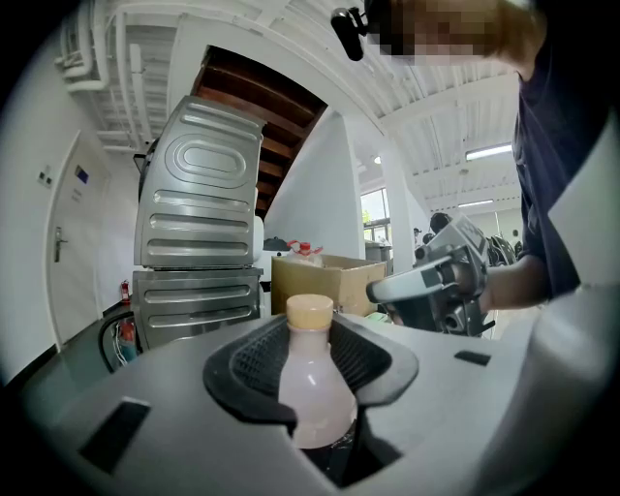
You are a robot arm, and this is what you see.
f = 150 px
Camera distance of pixel column 205, row 255?
Answer:
49.6 cm
what is distance of pixel column 304, row 340 to the camera
Answer:
9.6 cm
Which of these is closer to the viewer: pixel column 328, row 235 or pixel column 177, row 185?
Answer:
pixel column 177, row 185
Estimate the distance between the camera and pixel column 371, row 215.
Answer:
391.9 cm
the depth at pixel column 281, row 211?
Answer:
204.3 cm
Can you measure pixel column 304, row 340 to pixel column 281, row 211?
Answer:
206.5 cm
What is the depth value of pixel column 385, row 291?
Answer:
14.2 cm
